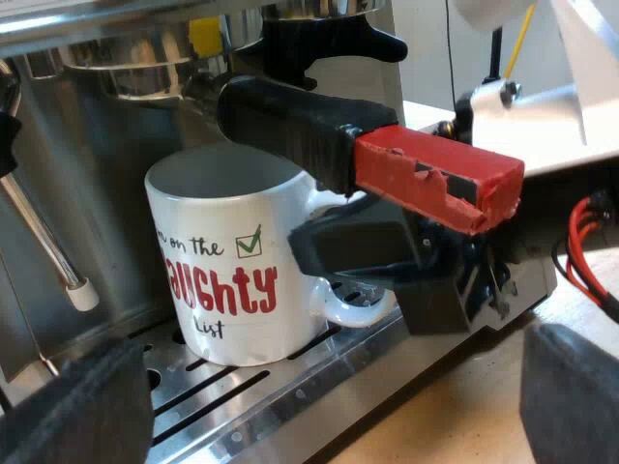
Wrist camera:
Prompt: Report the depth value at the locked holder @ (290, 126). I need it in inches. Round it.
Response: 8in

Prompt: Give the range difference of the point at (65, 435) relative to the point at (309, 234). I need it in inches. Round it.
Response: -7in

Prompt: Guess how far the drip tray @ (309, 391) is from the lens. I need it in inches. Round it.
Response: 11in

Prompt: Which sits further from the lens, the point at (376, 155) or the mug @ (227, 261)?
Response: the mug @ (227, 261)

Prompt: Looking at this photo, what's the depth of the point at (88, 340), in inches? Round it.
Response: 13in

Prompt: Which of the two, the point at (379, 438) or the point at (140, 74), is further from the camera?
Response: the point at (379, 438)

